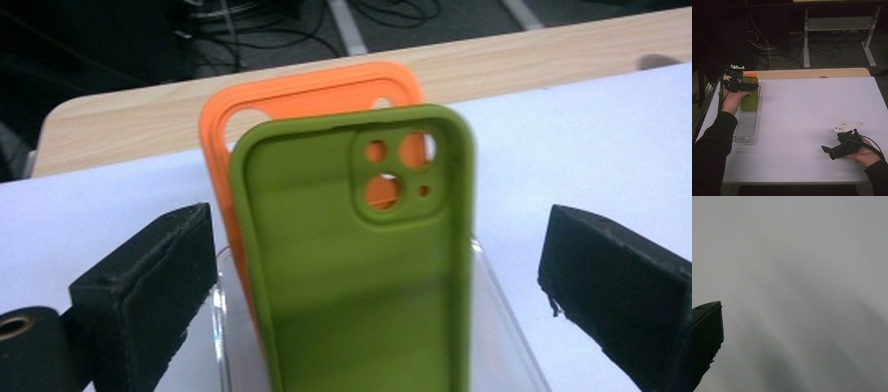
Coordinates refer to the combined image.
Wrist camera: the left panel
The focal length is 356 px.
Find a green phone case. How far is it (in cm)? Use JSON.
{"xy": [360, 270], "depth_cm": 12.7}
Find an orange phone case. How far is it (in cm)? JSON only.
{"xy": [311, 94], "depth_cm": 11.7}
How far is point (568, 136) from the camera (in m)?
0.261
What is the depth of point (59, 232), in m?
0.217
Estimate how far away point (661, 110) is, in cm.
27.5
